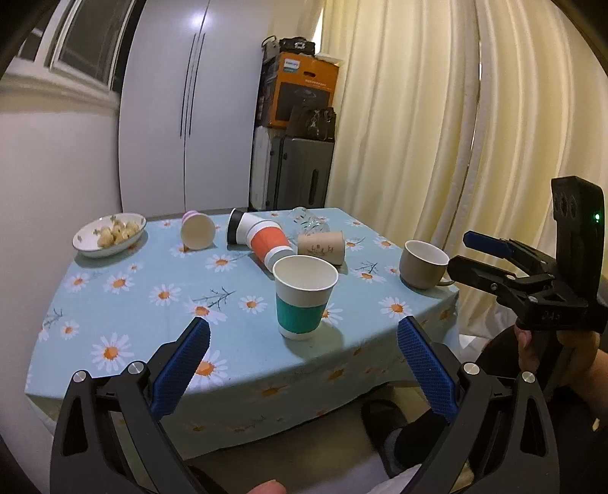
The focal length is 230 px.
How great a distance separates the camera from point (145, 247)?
1.400 ft

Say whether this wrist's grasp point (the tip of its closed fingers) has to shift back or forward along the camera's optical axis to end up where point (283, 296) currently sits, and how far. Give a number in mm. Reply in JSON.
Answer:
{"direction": "forward", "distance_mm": 124}

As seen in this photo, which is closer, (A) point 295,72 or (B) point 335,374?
(B) point 335,374

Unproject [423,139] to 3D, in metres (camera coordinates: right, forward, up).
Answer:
(0.552, 0.900, 0.533)

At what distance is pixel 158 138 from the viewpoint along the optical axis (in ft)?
3.988

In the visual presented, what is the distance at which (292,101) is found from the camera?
1.277 meters

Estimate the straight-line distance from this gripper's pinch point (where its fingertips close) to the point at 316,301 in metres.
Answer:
0.123

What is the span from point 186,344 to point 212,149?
1683 mm

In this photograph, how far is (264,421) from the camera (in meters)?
0.302

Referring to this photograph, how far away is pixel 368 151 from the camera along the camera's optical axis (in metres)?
1.184

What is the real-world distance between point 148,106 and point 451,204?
6.050 feet

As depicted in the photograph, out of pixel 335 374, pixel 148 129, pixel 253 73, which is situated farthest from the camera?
pixel 253 73

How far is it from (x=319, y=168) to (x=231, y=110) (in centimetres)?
77.3

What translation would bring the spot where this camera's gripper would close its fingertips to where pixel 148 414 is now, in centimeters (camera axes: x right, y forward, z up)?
(-4.6, -8.5, -1.2)

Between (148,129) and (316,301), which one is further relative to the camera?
(148,129)

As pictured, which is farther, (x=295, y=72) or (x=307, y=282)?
(x=295, y=72)

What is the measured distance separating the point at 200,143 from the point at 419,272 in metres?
1.582

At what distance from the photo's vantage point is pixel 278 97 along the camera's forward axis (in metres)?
1.233

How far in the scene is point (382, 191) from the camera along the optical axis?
122.3cm

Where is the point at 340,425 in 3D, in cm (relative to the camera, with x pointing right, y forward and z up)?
(9.8, 52.6, -47.8)

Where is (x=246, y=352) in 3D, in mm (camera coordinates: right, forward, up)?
(-71, 260, -118)

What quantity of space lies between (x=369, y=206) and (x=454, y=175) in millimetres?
571

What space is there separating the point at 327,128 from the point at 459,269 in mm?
1391

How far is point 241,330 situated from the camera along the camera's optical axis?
0.952 ft

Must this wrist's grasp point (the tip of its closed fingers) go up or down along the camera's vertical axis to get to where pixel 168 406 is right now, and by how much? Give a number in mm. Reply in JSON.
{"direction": "down", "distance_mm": 22}

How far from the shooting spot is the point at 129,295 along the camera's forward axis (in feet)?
0.977

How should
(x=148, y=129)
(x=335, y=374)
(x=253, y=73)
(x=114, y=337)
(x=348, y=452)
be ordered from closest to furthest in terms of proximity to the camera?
(x=114, y=337)
(x=335, y=374)
(x=348, y=452)
(x=148, y=129)
(x=253, y=73)
